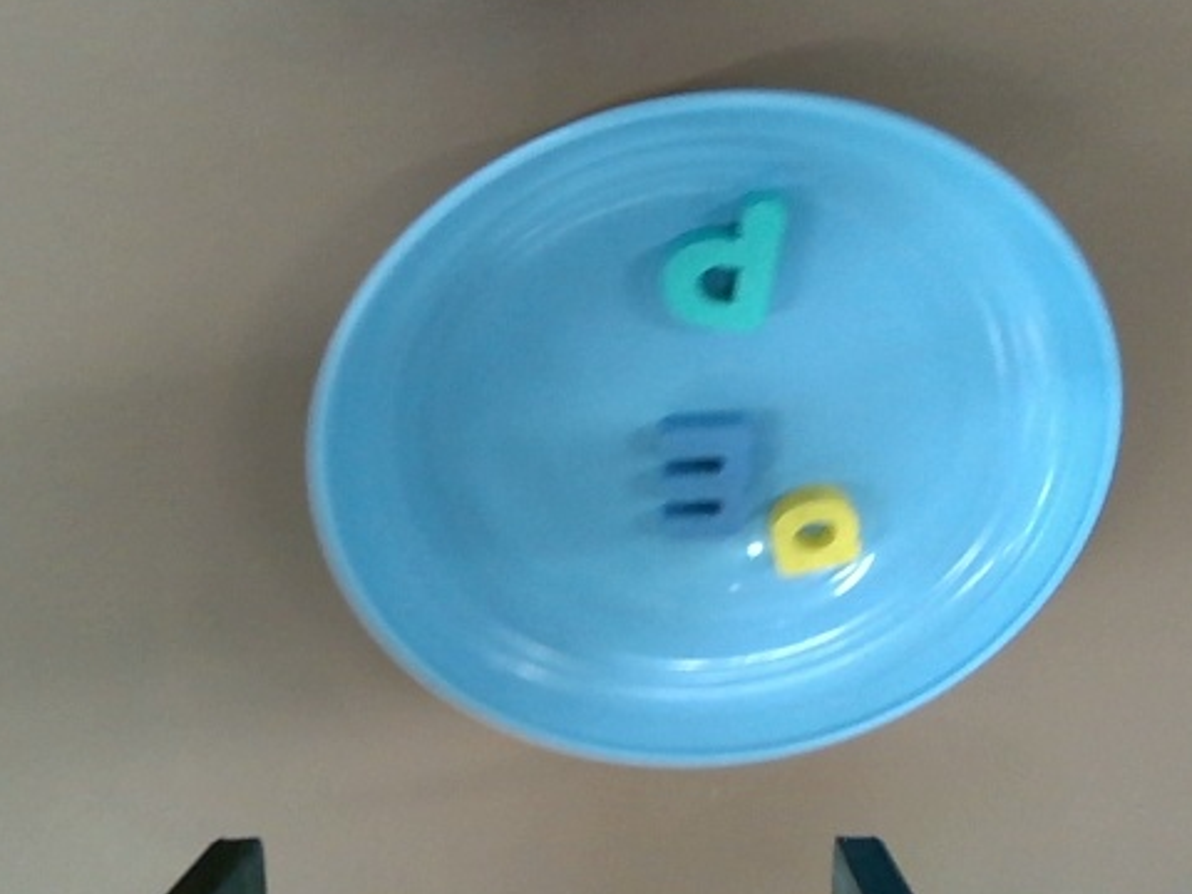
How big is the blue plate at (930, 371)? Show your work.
True size ~ 19.1 cm
Edges: (311, 428), (1118, 428)
Size in pixels = 1118 - 311 = 807 px
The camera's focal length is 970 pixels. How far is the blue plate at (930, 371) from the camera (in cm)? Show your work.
Depth = focal length * true size / size in pixels = 970 * 19.1 / 807 = 23.0 cm
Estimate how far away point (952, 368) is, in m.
0.240
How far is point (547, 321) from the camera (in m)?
0.231
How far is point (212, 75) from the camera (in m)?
0.203
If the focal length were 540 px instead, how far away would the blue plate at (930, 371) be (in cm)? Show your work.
Depth = focal length * true size / size in pixels = 540 * 19.1 / 807 = 12.8 cm
